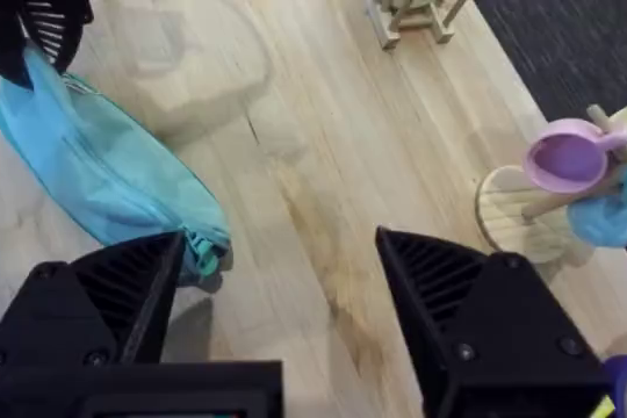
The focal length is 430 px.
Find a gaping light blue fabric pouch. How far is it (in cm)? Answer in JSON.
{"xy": [122, 185], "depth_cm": 28.1}
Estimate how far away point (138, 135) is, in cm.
31.8
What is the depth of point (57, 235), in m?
0.347
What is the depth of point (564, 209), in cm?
42.4
